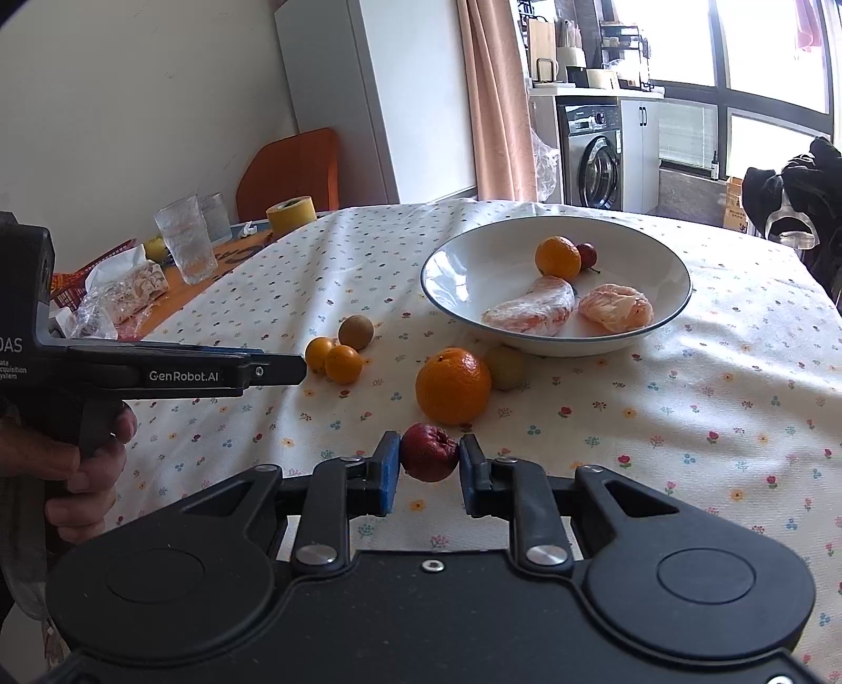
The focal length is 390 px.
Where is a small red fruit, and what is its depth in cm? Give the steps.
Location: (428, 450)
Edge pixels: (428, 424), (428, 481)
Size in pixels = 481 - 424 = 57 px
Actual size ≈ 1.9 cm
Distance = focal length × actual size / size in pixels = 390 × 1.9 / 57 = 13.0 cm
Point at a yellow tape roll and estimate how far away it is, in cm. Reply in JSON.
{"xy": [296, 212], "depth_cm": 57.2}
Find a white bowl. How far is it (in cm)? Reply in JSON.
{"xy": [483, 267], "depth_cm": 34.0}
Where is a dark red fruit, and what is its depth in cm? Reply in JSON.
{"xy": [585, 250], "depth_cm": 31.2}
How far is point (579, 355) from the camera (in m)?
0.222
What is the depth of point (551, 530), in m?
0.064
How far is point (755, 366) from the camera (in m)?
0.194
